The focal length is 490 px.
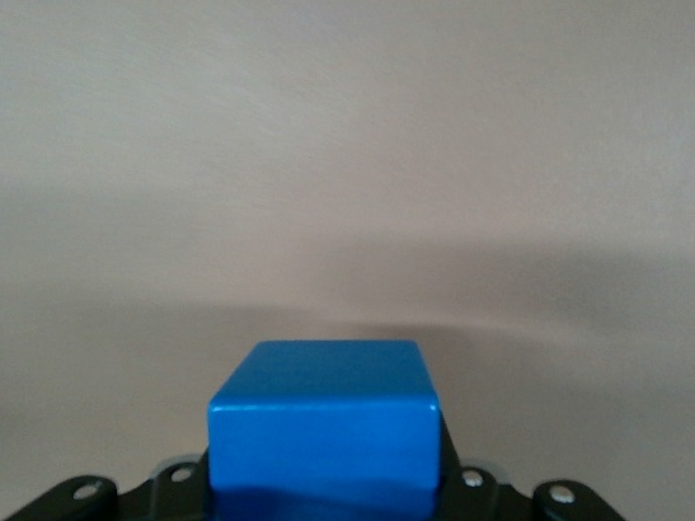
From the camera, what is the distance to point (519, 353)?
0.21 meters

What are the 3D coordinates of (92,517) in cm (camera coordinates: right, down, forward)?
(-5.4, 5.4, 10.7)

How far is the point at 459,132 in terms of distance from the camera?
19.9 cm

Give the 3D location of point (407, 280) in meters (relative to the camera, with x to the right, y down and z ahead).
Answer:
(0.026, 0.008, 0.211)

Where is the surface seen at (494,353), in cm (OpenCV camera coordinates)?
(6.5, 4.1, 21.2)

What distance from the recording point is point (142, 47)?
0.677 feet

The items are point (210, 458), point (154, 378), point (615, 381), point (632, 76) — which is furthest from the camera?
point (154, 378)

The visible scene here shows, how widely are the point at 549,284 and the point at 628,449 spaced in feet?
0.28

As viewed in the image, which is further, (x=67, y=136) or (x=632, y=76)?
(x=67, y=136)

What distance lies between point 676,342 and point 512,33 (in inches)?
5.82

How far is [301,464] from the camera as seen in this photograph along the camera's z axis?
11.4cm

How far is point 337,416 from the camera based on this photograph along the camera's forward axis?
0.11 metres

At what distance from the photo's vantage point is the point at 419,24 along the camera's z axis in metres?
0.19

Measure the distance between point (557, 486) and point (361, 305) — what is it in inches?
4.64

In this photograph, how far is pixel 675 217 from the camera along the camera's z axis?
196 millimetres

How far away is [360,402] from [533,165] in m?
0.13

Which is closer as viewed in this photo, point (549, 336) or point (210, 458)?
point (210, 458)

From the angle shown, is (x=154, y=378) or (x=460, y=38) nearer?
(x=460, y=38)

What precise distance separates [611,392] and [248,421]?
171 millimetres

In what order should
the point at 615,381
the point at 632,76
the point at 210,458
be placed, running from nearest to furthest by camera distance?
the point at 210,458 → the point at 632,76 → the point at 615,381

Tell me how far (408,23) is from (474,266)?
103mm

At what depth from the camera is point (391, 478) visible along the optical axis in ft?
0.37

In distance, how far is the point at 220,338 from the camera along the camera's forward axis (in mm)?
224
